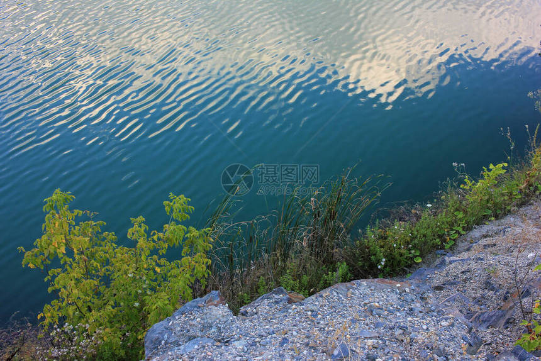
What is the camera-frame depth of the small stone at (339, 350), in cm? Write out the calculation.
Edges: (331, 355), (348, 355)
Actual span across the view ≈ 10.5 cm
Span in the image = 348 - 331 = 17 px
Focal length ≈ 380 px
Distance = focal length × actual span / span in the image = 380 × 10.5 / 17 = 234.7 cm
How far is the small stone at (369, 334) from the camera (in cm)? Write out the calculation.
Edges: (358, 334), (378, 334)
Actual span across the view ≈ 13.0 cm
Span in the image = 378 - 358 = 20 px
Distance = focal length × actual span / span in the image = 380 × 13.0 / 20 = 247.0 cm
